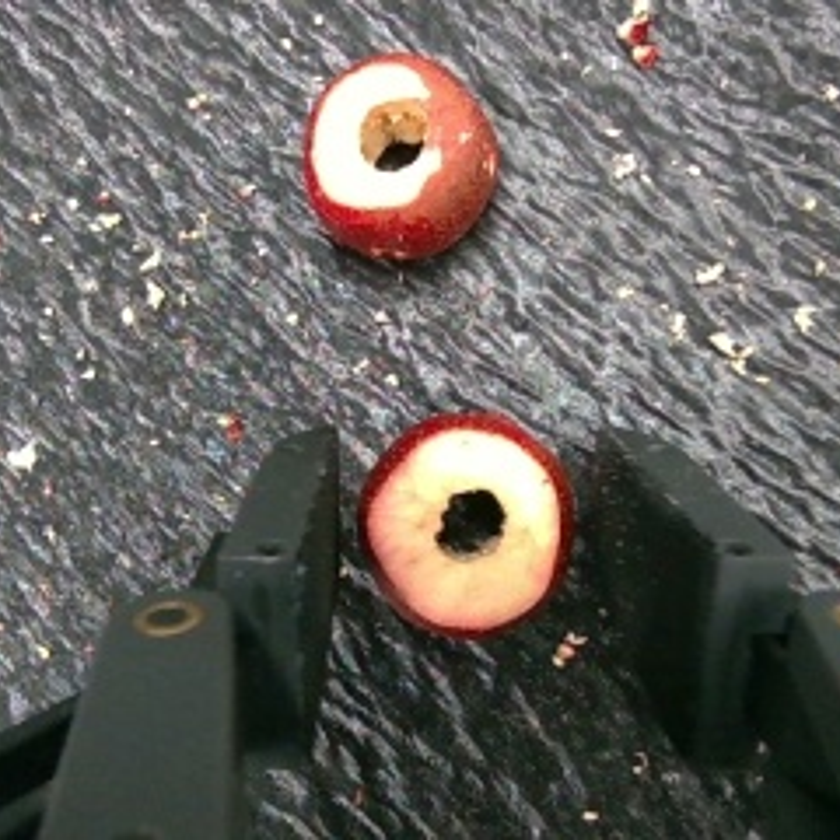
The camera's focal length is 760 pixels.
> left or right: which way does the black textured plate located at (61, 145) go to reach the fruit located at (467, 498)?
Right.
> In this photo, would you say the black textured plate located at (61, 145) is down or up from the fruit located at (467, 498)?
Up.
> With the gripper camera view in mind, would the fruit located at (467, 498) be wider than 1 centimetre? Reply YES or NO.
YES.
